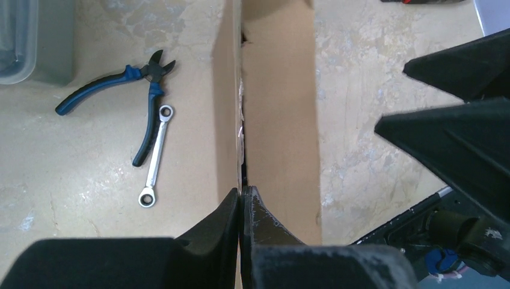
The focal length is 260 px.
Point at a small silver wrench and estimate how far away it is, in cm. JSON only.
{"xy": [147, 197], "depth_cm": 34.8}
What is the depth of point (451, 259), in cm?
44.3
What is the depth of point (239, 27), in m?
0.178
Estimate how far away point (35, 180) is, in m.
0.317
